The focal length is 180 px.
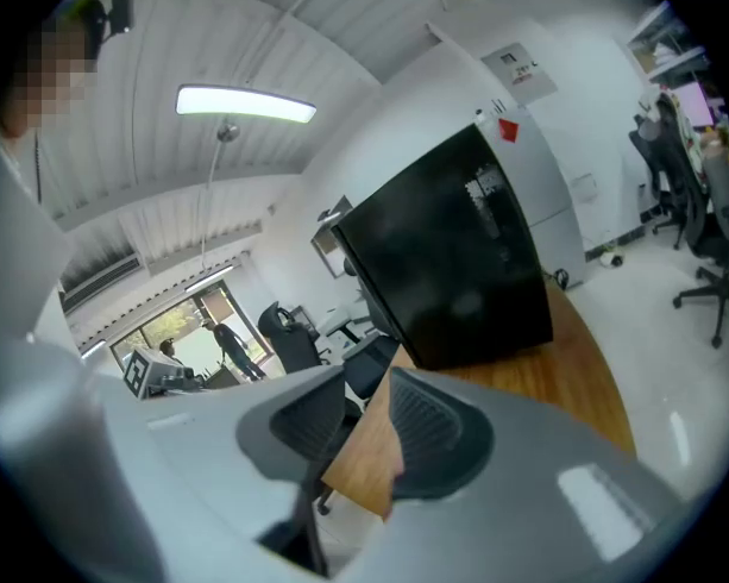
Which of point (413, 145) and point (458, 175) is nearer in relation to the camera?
point (458, 175)

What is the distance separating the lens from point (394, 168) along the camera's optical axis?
175.3cm

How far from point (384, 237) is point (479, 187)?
0.659ft

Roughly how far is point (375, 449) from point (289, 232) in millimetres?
3462

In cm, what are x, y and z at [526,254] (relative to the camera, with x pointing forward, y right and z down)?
(24.5, 28.3, -6.3)

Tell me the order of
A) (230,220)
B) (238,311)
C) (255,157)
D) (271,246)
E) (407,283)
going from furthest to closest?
(238,311) > (271,246) > (230,220) > (255,157) > (407,283)

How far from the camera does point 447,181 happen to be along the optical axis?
10.07 inches

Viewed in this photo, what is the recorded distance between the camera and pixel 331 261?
106.16 inches

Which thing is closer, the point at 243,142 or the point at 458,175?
the point at 458,175

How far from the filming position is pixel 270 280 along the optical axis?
169.01 inches

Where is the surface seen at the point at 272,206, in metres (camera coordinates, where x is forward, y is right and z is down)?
(3.065, -1.797, -1.648)

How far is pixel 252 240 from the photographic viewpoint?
12.818 feet

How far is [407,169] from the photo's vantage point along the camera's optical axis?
0.904 ft

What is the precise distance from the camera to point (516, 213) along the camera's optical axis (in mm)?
226

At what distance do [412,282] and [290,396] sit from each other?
34.9cm

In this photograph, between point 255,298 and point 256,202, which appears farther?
point 255,298

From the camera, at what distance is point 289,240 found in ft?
10.58

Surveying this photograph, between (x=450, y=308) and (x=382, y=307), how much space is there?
16.8 cm

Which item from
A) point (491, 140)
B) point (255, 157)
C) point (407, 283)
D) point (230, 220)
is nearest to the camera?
point (407, 283)

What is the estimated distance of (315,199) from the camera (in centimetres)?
249.9

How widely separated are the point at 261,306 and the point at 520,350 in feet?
17.21

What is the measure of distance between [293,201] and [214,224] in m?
1.42

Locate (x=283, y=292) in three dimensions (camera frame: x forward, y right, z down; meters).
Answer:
(4.177, -1.982, 0.025)
